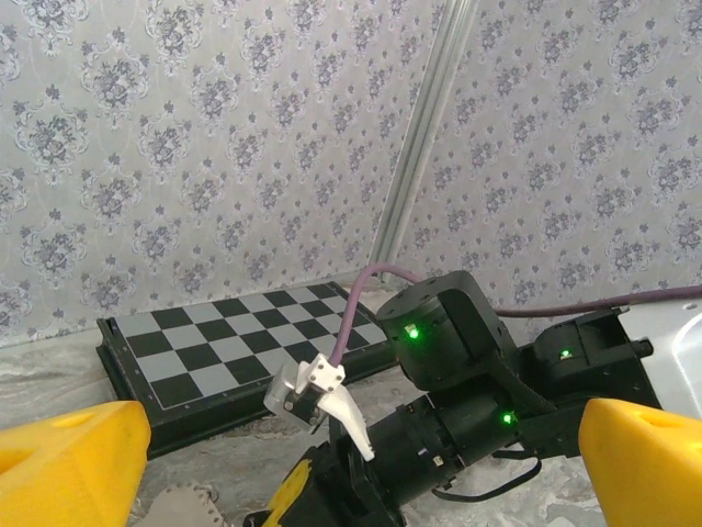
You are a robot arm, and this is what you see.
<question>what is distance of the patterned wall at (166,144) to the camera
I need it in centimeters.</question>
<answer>About 52.6 cm from the camera.</answer>
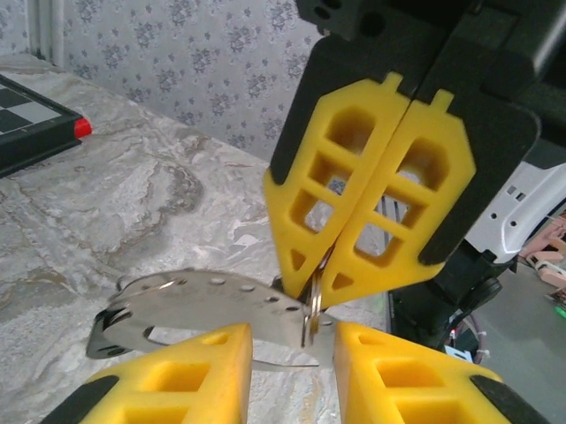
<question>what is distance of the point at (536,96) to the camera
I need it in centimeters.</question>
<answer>About 9.3 cm from the camera.</answer>
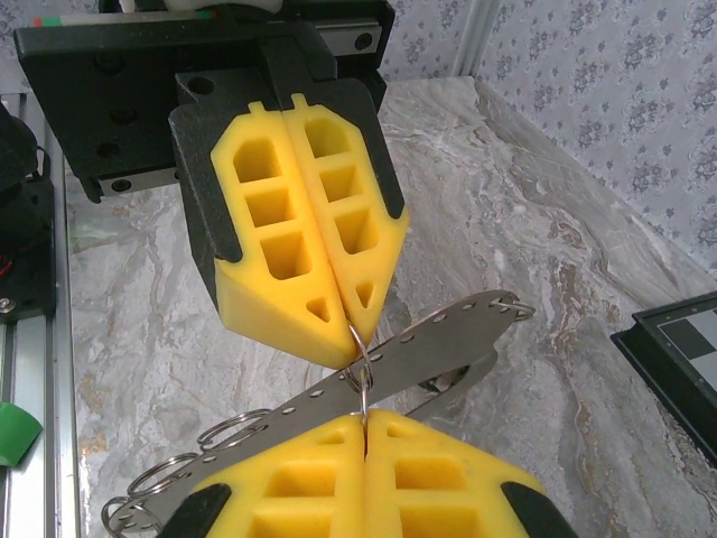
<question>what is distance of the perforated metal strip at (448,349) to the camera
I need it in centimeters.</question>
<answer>About 13.3 cm from the camera.</answer>
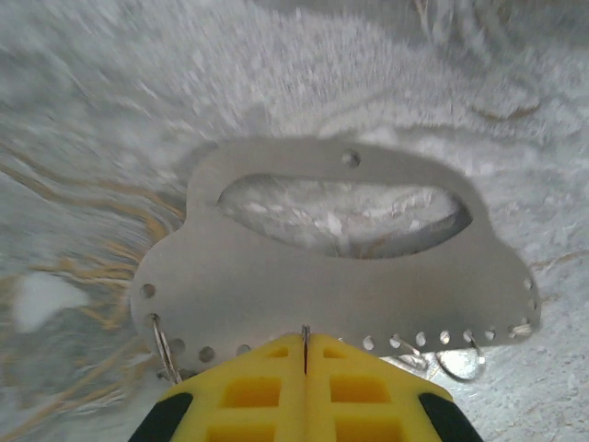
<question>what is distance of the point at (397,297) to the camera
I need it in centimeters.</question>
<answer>About 14.2 cm from the camera.</answer>
